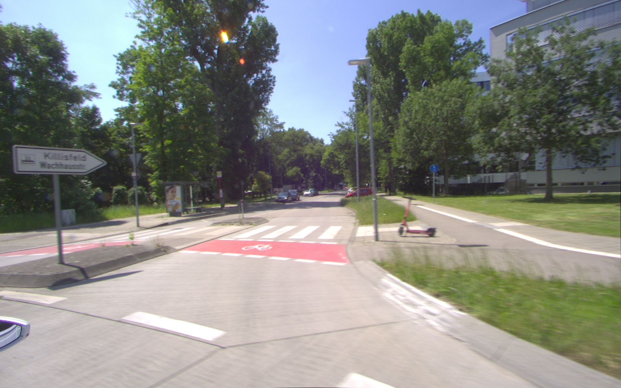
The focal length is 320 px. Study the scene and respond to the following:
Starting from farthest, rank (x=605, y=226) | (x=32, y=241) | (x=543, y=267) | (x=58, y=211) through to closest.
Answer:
(x=58, y=211) > (x=32, y=241) > (x=605, y=226) > (x=543, y=267)

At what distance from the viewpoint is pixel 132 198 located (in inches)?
1219

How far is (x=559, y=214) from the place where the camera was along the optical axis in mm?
12865

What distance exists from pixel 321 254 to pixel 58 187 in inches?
868

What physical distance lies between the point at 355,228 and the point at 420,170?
35.2 meters

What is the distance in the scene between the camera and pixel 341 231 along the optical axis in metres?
12.4

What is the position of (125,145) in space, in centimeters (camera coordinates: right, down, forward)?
(-2531, -720, 4326)

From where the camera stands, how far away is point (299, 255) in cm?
776

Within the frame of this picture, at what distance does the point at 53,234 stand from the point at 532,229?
19.2 m

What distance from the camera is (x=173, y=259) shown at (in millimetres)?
7550

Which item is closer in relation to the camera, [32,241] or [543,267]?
[543,267]

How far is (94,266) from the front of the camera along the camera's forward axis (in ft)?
20.4

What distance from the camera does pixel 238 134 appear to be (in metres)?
40.5

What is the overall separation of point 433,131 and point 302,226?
87.1 feet

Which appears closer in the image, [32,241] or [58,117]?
[32,241]

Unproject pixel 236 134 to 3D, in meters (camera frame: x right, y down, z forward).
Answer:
(-9.20, -7.79, 39.16)

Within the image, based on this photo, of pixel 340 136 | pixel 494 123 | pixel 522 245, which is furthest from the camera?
pixel 340 136

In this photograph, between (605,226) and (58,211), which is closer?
(605,226)

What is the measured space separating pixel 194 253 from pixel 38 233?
448 inches

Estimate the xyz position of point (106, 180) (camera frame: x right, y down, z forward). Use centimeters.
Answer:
(-2392, -220, 3720)

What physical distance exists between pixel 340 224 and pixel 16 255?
11515 mm

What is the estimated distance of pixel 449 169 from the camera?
146ft

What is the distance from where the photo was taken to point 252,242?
32.4 feet
